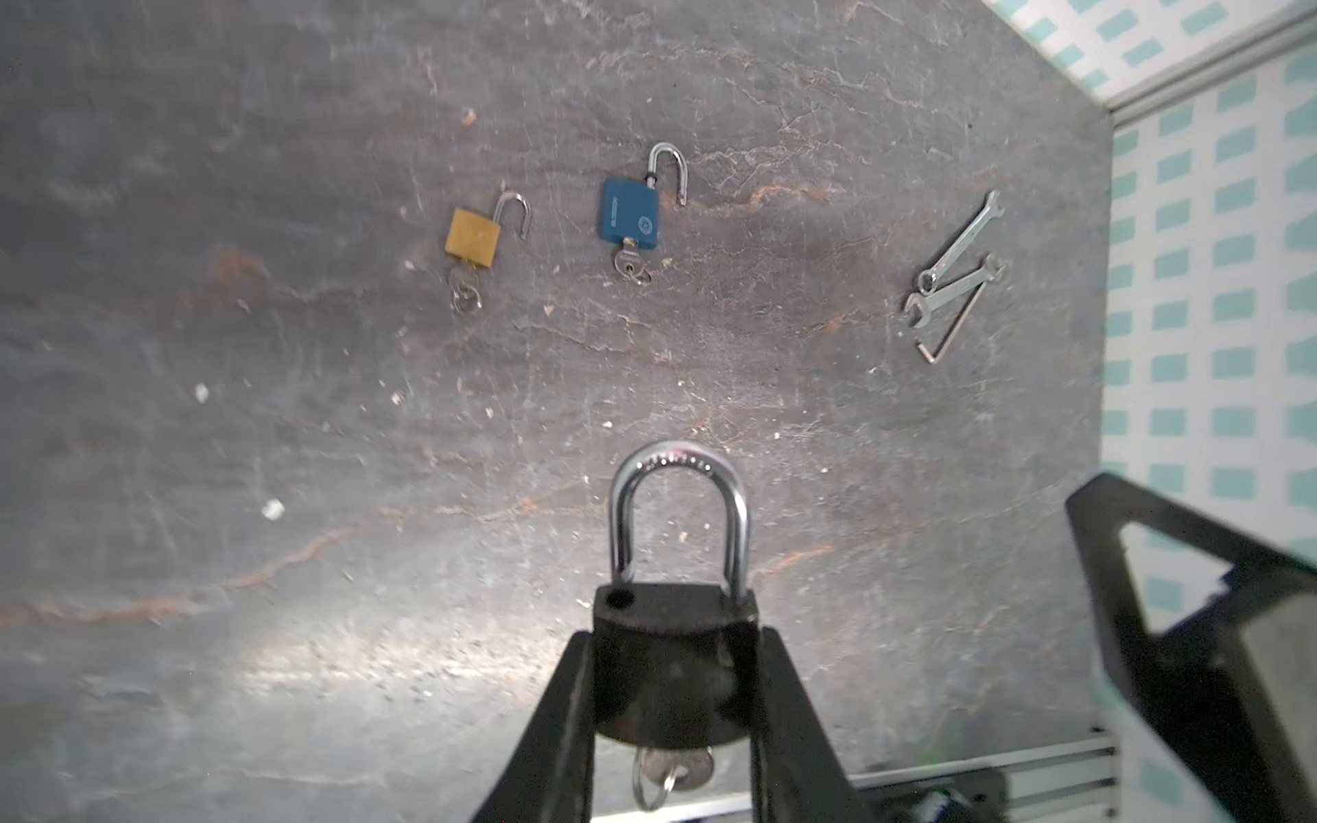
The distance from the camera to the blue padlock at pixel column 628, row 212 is twenty-nine centimetres.
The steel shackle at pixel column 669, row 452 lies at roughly ten centimetres from the camera.
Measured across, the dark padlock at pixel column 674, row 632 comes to three centimetres.
